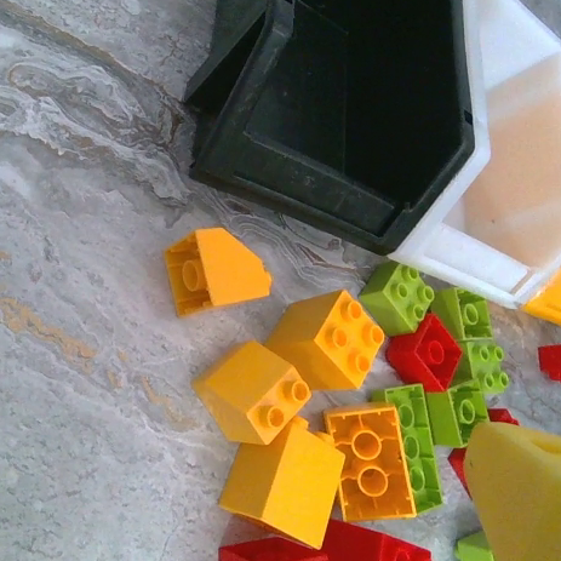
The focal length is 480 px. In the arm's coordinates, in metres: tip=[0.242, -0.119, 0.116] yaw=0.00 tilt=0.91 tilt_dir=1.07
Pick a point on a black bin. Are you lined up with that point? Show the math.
Black bin: at (349, 101)
Spot straight below the gripper: (80, 438)
Offset right in the image ≈ 0.148 m
Offset up in the image ≈ 0.203 m
Image right, in the arm's axes = (cos(yaw), sin(yaw)) = (cos(0.00), sin(0.00)) = (1.000, 0.000)
Image up, in the arm's axes = (-sin(yaw), cos(yaw)) = (0.000, 1.000)
Move = offset right × image right + offset up × image up = 0.148 × (1.000, 0.000) + 0.203 × (0.000, 1.000) = (0.148, 0.203) m
New position = tip + move = (0.242, -0.119) + (0.148, 0.203) = (0.390, 0.084) m
Distance to move = √(0.148² + 0.203²) = 0.251 m
Lined up (within 0.02 m)? 0.251 ≥ 0.02, so no
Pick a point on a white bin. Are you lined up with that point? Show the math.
White bin: at (519, 161)
Spot straight below the gripper: (80, 438)
Offset right in the image ≈ 0.269 m
Offset up in the image ≈ 0.178 m
Image right, in the arm's axes = (cos(yaw), sin(yaw)) = (cos(0.00), sin(0.00)) = (1.000, 0.000)
Image up, in the arm's axes = (-sin(yaw), cos(yaw)) = (0.000, 1.000)
Move = offset right × image right + offset up × image up = 0.269 × (1.000, 0.000) + 0.178 × (0.000, 1.000) = (0.269, 0.178) m
New position = tip + move = (0.242, -0.119) + (0.269, 0.178) = (0.511, 0.059) m
Distance to move = √(0.269² + 0.178²) = 0.323 m
Lined up (within 0.02 m)? 0.323 ≥ 0.02, so no
